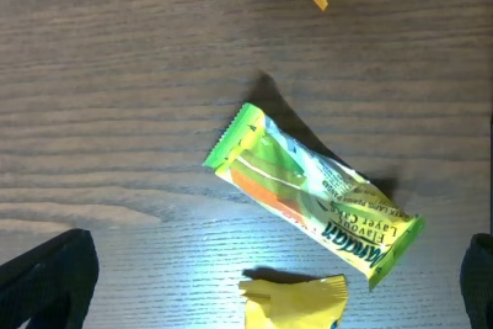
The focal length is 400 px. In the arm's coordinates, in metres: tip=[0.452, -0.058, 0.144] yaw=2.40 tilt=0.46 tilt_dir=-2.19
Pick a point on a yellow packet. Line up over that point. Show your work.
Yellow packet: pixel (288, 307)
Where the gripper would land: (288, 172)
Offset right in the image ≈ 0.001 m
Offset up in the image ≈ -0.079 m
Image right, in the arm's axes = (cos(yaw), sin(yaw)) = (cos(2.40), sin(2.40)) = (-0.737, 0.675)
Image up, in the arm's axes = (-sin(yaw), cos(yaw)) = (-0.675, -0.737)
Move = offset right · image right + offset up · image up = 0.001 · (-0.737, 0.675) + (-0.079) · (-0.675, -0.737) = (0.053, 0.059) m
New position = tip + move = (0.452, -0.058) + (0.053, 0.059) = (0.505, 0.001) m
Distance to move = √(0.053² + 0.059²) = 0.079 m
Lined up to begin with (within 0.02 m)? 0.079 ≥ 0.02, so no
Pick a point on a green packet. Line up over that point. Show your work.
Green packet: pixel (310, 190)
Where the gripper would land: (288, 172)
Offset right in the image ≈ 0.012 m
Offset up in the image ≈ -0.010 m
Image right, in the arm's axes = (cos(yaw), sin(yaw)) = (cos(2.40), sin(2.40)) = (-0.737, 0.675)
Image up, in the arm's axes = (-sin(yaw), cos(yaw)) = (-0.675, -0.737)
Move = offset right · image right + offset up · image up = 0.012 · (-0.737, 0.675) + (-0.010) · (-0.675, -0.737) = (-0.002, 0.015) m
New position = tip + move = (0.452, -0.058) + (-0.002, 0.015) = (0.450, -0.043) m
Distance to move = √((-0.002)² + 0.015²) = 0.015 m
Lined up to begin with (within 0.02 m)? 0.015 < 0.02, so yes
